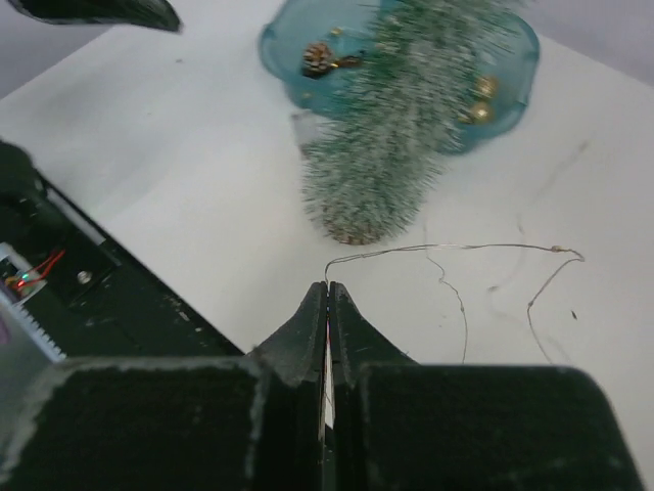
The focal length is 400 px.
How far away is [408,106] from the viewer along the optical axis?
11.34 inches

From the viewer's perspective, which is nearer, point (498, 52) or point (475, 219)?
point (475, 219)

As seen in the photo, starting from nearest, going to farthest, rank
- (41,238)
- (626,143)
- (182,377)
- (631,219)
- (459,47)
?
1. (182,377)
2. (459,47)
3. (41,238)
4. (631,219)
5. (626,143)

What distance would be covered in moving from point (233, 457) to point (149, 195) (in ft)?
1.846

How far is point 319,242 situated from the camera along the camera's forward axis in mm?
507

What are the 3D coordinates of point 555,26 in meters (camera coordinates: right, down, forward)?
(0.380, -0.377, 0.671)

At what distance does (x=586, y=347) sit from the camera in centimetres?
45.6

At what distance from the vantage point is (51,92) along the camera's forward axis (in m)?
0.608

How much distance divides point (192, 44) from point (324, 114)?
27.2 centimetres

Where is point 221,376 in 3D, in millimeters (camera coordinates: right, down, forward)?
(-9, 11, 33)

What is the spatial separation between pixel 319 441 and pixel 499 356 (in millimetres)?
443

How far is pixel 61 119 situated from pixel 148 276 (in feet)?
0.994

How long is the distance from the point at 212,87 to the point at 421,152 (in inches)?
16.54

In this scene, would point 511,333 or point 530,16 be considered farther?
point 530,16

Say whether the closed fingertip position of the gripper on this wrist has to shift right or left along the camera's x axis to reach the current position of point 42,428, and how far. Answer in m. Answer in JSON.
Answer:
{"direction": "left", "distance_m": 0.021}

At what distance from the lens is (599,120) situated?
59.8 centimetres

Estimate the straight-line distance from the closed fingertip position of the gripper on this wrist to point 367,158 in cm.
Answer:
22.3

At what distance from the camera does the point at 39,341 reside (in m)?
0.448

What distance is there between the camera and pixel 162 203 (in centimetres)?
52.9

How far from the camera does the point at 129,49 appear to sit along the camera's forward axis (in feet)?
2.124

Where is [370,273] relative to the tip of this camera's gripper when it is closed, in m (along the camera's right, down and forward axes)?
(0.049, 0.014, 0.341)

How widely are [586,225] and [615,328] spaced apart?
13.7 centimetres

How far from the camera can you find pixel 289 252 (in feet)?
1.645

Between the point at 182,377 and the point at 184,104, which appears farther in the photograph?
the point at 184,104

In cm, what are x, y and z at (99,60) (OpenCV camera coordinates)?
(-37.4, -30.2, 63.7)

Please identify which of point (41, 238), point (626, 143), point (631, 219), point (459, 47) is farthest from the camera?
point (626, 143)

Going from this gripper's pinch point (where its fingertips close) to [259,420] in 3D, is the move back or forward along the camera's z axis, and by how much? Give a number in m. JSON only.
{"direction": "back", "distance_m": 0.115}
